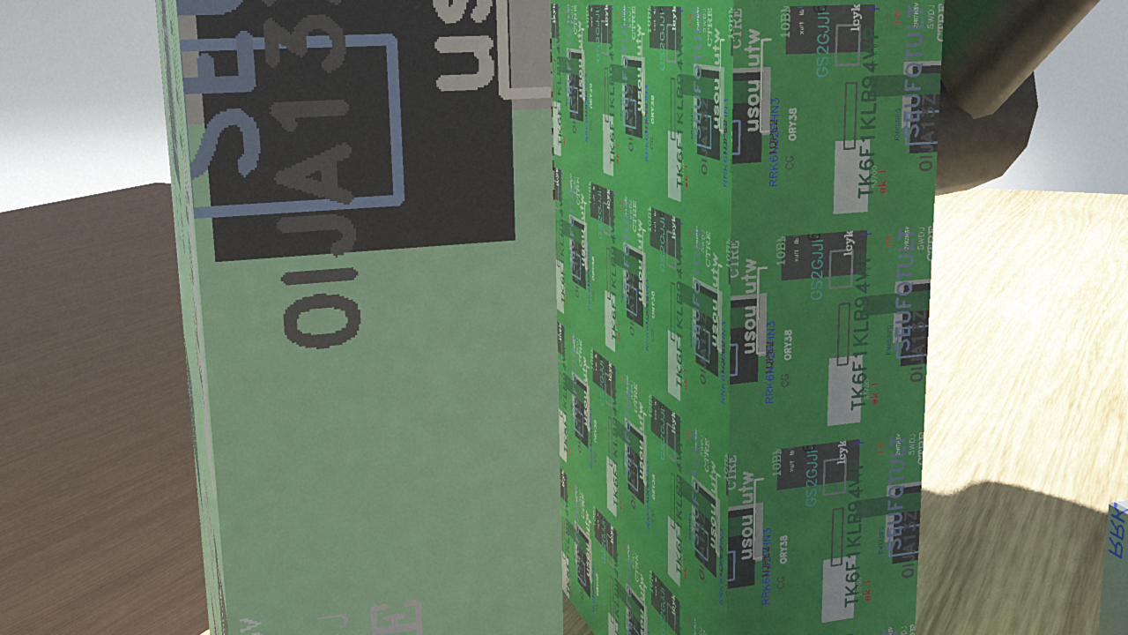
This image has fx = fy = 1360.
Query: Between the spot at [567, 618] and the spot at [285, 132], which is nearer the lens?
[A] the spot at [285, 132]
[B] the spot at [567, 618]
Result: [A]
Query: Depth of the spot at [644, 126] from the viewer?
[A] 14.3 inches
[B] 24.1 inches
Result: [A]
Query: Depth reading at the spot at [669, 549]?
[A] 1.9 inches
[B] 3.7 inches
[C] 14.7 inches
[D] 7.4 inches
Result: [C]
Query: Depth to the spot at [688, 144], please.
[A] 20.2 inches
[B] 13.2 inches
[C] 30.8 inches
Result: [B]
